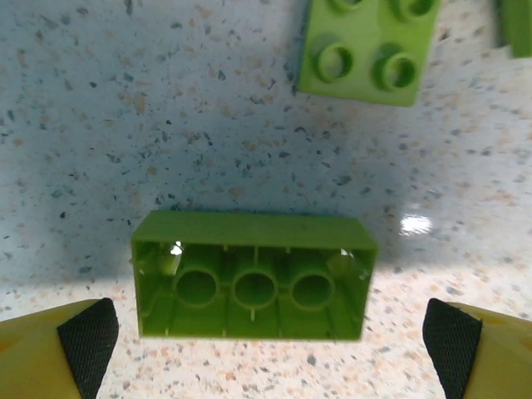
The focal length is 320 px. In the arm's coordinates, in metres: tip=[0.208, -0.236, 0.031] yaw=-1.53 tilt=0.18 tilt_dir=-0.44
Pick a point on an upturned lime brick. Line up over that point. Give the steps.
Upturned lime brick: at (253, 278)
Going straight down, the gripper lands at: (270, 316)
Offset right in the picture ≈ -0.005 m
Offset up in the picture ≈ 0.009 m
Picture right, in the arm's axes = (cos(yaw), sin(yaw)) = (cos(-1.53), sin(-1.53)) = (0.041, -0.999)
Picture up, in the arm's axes = (-sin(yaw), cos(yaw)) = (0.999, 0.041)
Move = offset right * picture right + offset up * picture up = -0.005 * (0.041, -0.999) + 0.009 * (0.999, 0.041) = (0.009, 0.005) m
Goal = tip + move = (0.208, -0.236) + (0.009, 0.005) = (0.217, -0.231) m
Distance to move = sqrt(0.009^2 + 0.005^2) = 0.010 m
Lined up to begin with (within 0.02 m)? 0.010 < 0.02, so yes
